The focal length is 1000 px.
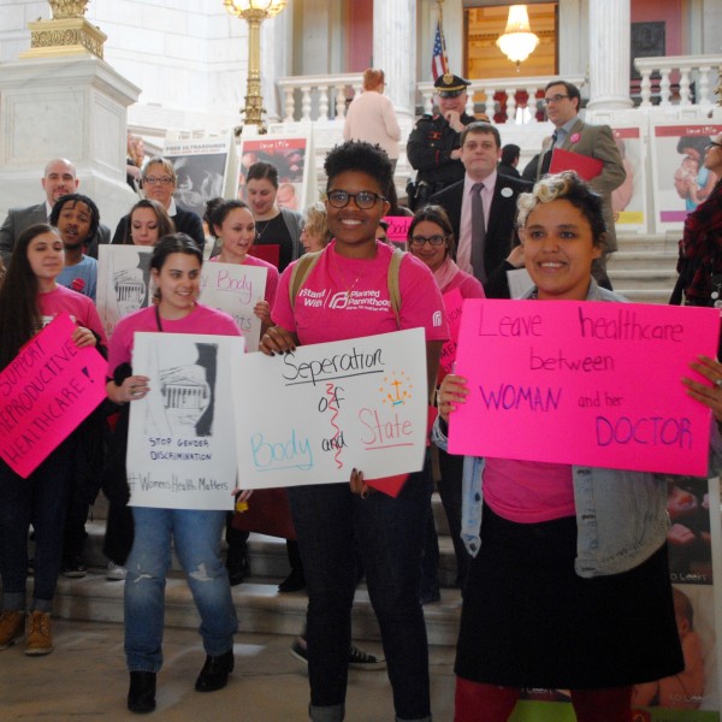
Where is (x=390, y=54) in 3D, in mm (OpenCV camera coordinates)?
(499, -5186, 16859)

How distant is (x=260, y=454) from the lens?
120 inches

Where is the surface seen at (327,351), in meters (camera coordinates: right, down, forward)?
(-0.10, -0.03, 2.90)

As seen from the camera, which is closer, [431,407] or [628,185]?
[431,407]

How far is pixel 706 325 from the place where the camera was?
233 centimetres

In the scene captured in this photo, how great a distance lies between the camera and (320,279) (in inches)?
116

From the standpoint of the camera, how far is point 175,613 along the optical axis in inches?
179

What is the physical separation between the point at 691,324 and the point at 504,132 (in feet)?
45.8

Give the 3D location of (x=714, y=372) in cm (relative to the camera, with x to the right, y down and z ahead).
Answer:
(82, 3, 231)

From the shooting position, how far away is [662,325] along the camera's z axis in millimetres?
2367

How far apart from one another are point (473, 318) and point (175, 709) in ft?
6.54

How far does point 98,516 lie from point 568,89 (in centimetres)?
404

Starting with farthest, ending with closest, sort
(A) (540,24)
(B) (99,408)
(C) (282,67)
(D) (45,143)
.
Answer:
(A) (540,24) → (C) (282,67) → (D) (45,143) → (B) (99,408)

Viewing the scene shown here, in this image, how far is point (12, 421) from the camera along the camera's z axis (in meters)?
4.09

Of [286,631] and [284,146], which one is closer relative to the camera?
[286,631]

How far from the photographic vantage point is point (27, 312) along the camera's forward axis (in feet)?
13.8

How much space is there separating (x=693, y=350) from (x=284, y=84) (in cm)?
1641

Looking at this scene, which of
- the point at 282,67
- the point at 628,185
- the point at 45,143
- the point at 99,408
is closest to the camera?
the point at 99,408

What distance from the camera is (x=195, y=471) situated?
362cm

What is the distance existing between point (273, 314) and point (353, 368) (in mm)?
341

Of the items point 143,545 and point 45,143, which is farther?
point 45,143

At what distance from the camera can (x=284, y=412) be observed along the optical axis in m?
3.01

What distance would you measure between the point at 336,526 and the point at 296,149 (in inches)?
326
